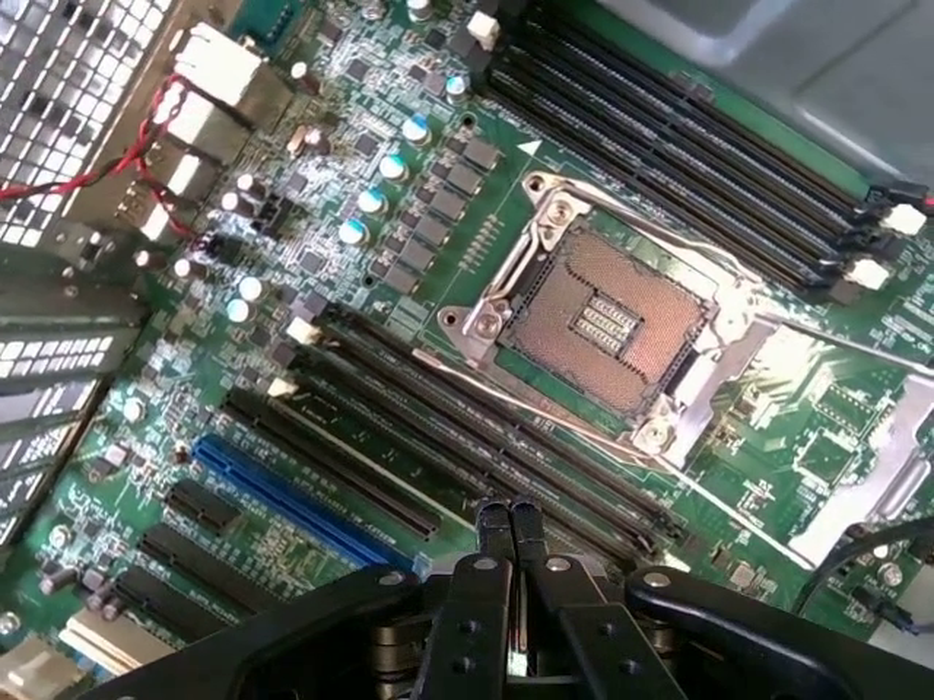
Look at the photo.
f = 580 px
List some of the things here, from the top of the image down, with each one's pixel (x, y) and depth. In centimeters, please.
1. black cable: [149, 134], 18.5 cm
2. red wire: [134, 155], 18.1 cm
3. green motherboard: [313, 203], 20.7 cm
4. black cable: [909, 530], 17.7 cm

